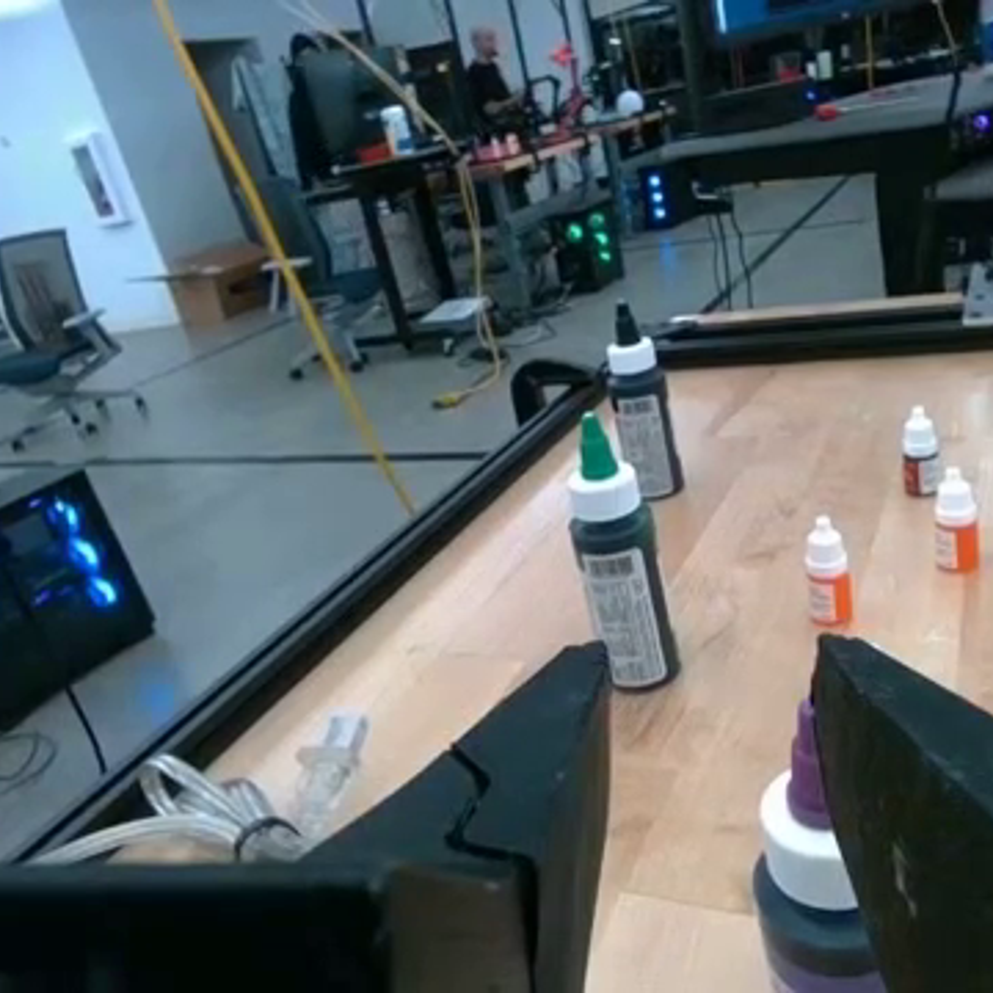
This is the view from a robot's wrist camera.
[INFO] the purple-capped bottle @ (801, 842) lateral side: right
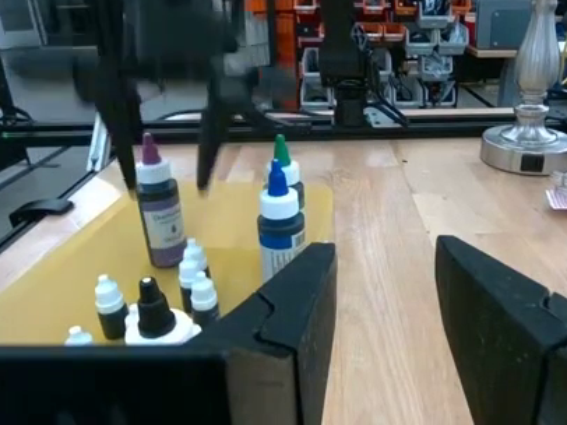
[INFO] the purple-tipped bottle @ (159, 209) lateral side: left
